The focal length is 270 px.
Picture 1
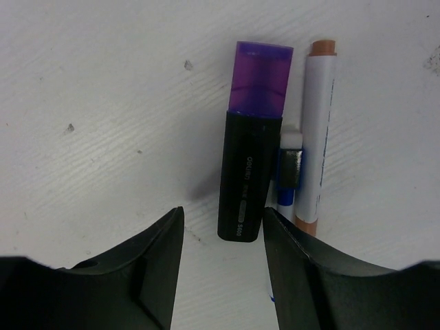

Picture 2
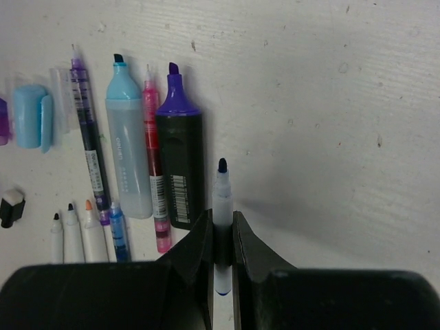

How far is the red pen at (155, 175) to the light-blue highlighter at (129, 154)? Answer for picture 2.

2.0 cm

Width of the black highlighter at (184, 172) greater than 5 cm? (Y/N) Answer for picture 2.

N

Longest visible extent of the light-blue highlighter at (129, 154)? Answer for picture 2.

10.1 cm

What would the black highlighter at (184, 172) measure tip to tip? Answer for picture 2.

9.7 cm

